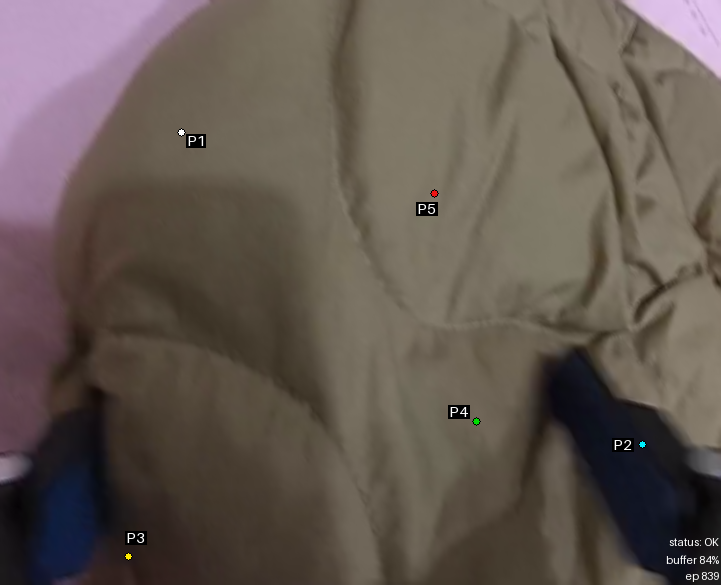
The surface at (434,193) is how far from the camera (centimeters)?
11.6 cm
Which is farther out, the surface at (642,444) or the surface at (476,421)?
the surface at (476,421)
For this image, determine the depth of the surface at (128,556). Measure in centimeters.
9.2 cm
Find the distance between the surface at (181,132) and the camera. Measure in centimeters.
9.9 cm
